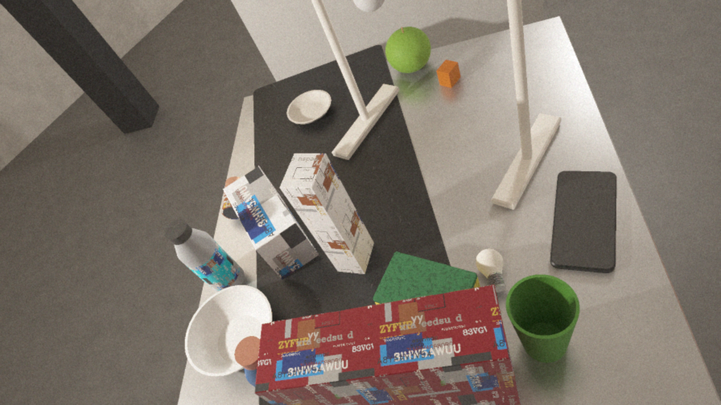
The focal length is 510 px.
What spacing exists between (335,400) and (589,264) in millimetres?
320

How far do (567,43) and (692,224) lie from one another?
0.821m

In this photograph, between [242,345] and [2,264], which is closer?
[242,345]

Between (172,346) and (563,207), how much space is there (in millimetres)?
1373

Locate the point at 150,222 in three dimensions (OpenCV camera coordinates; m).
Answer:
(-0.820, 0.080, 1.990)

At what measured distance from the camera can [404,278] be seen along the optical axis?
1.940 ft

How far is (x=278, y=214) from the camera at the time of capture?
65.7 cm

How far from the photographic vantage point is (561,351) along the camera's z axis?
0.503 m

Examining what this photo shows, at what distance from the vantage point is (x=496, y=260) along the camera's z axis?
584 millimetres

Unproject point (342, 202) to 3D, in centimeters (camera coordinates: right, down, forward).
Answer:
(-2.1, 0.0, 58.8)

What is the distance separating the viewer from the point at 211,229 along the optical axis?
1.867 m

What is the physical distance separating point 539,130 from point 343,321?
1.366 feet

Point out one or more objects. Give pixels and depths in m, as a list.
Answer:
- block (448,73): 0.796 m
- box (392,354): 0.409 m
- bowl (224,328): 0.671 m
- bulb (492,267): 0.582 m

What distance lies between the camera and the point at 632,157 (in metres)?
1.505

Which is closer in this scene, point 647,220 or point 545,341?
point 545,341

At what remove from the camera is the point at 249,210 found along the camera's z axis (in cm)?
67.8

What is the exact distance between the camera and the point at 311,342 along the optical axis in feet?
1.436

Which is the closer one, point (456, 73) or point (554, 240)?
point (554, 240)
